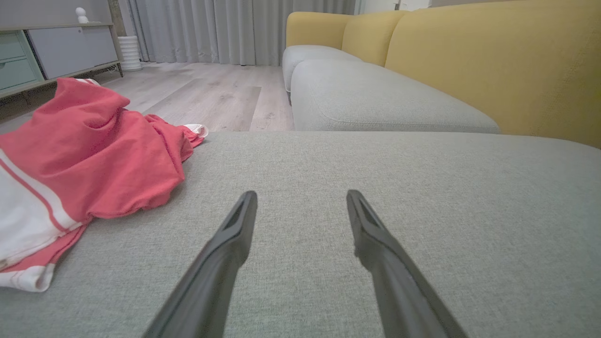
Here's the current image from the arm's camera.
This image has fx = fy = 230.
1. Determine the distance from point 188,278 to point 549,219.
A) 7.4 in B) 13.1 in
B) 13.1 in
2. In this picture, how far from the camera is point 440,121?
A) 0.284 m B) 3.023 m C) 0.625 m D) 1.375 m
C) 0.625 m
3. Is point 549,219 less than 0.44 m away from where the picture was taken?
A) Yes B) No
A) Yes
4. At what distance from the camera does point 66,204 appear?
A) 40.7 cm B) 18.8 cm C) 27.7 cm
B) 18.8 cm
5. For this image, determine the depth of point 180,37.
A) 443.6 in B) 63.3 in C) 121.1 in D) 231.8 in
C) 121.1 in
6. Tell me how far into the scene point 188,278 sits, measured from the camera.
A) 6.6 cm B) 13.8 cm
A) 6.6 cm
